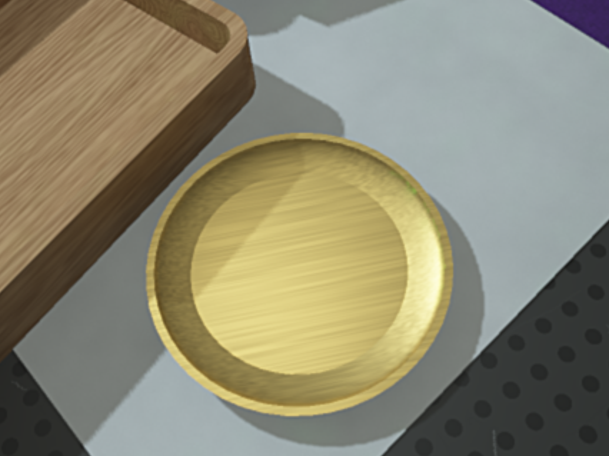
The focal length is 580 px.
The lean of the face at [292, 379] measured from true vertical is 71°.
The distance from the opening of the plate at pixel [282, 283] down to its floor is 0.3 in.
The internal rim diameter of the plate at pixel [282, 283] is 5.5 in.
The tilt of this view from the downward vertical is 27°.
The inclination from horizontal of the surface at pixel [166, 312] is 34°.
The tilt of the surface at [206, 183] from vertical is 58°.
